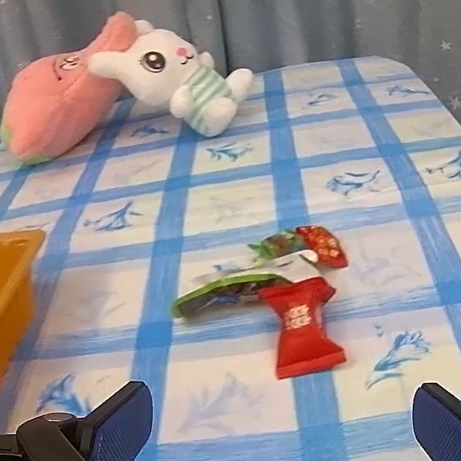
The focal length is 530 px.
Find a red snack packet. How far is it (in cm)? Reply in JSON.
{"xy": [305, 351], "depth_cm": 34.9}
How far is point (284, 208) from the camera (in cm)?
50.0
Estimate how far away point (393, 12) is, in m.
0.832
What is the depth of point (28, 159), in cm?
59.5
